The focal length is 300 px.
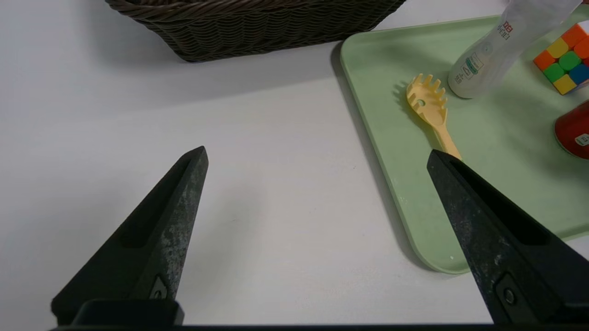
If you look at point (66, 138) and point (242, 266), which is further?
point (66, 138)

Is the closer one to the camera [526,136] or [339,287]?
[339,287]

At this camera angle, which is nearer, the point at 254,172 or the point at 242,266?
the point at 242,266

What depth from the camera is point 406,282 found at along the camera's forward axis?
25.2 cm

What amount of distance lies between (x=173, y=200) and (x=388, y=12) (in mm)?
313

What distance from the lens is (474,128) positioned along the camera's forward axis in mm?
316

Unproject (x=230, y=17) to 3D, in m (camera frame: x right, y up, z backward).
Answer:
(-0.053, 0.125, -0.245)

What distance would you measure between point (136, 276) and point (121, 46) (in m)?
0.34

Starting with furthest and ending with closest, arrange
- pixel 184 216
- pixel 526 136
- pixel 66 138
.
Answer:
pixel 526 136 > pixel 66 138 > pixel 184 216

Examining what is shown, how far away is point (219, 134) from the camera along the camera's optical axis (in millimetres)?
290

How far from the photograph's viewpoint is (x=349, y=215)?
27.0cm

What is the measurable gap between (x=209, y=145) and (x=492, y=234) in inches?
9.74

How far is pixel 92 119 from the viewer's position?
28.4 cm

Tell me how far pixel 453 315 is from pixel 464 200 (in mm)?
200

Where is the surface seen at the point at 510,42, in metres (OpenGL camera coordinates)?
(0.188, 0.109, -0.255)

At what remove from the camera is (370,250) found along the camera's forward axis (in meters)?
0.26

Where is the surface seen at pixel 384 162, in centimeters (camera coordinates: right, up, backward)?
(8.5, 0.5, -27.9)

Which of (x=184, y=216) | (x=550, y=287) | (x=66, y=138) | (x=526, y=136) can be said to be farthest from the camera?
(x=526, y=136)

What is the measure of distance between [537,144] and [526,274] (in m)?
0.33

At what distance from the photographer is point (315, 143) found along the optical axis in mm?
295

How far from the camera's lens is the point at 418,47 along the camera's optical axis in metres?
0.35

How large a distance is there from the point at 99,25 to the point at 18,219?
220 mm

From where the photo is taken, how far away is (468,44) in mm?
364
